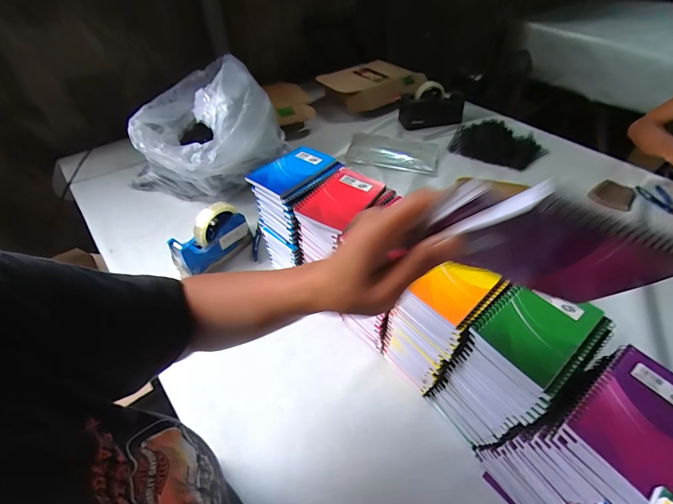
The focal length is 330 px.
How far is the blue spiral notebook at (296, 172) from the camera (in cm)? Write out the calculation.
Opposite edges: (245, 178), (337, 162)
Actual size ≈ 15.1 cm
Size in pixels = √((337 − 245)² + (178 − 162)²) = 93 px
Depth = focal length × actual size ÷ size in pixels = 330 × 15.1 ÷ 93 = 53.6 cm
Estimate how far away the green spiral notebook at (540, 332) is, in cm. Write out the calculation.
Opposite edges: (589, 303), (529, 379)
Actual size ≈ 10.2 cm
Size in pixels = √((589 − 529)² + (379 − 303)²) = 97 px
Depth = focal length × actual size ÷ size in pixels = 330 × 10.2 ÷ 97 = 34.7 cm
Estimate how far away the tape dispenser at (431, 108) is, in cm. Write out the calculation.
Opposite edges: (399, 105), (464, 105)
Actual size ≈ 20.7 cm
Size in pixels = 464 − 399 = 65 px
Depth = focal length × actual size ÷ size in pixels = 330 × 20.7 ÷ 65 = 105.1 cm
